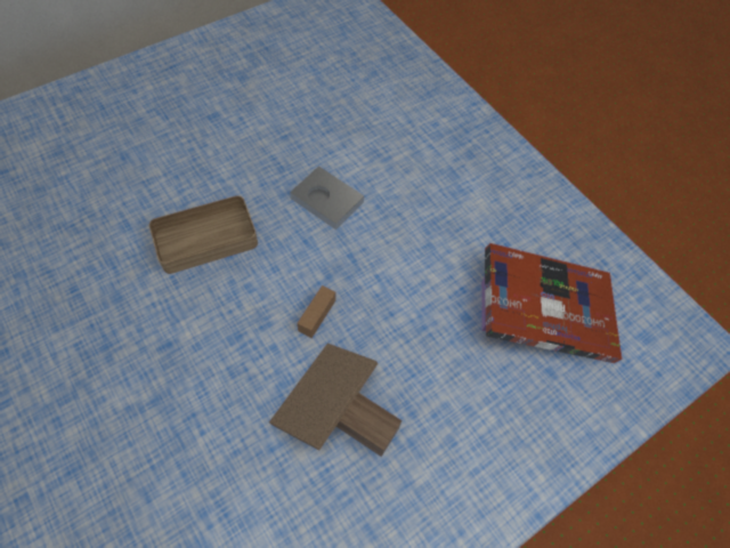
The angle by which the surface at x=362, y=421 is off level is 0 deg.
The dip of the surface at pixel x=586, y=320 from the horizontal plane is 14 deg.
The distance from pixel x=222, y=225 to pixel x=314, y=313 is 20.4 centimetres.
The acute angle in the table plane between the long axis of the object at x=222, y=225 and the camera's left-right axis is 22 deg.
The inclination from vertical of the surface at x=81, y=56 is 0 deg.
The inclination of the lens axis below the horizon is 60 deg.
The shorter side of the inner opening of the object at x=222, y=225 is 7.3 centimetres.
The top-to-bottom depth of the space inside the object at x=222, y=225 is 2.7 centimetres.
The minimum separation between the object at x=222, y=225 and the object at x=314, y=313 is 12.0 centimetres.
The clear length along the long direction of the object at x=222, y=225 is 13.0 centimetres.
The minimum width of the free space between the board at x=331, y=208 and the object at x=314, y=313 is 10.6 centimetres.
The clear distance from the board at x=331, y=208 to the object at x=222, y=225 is 6.7 centimetres.
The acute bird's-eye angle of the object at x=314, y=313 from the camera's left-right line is 62 deg.
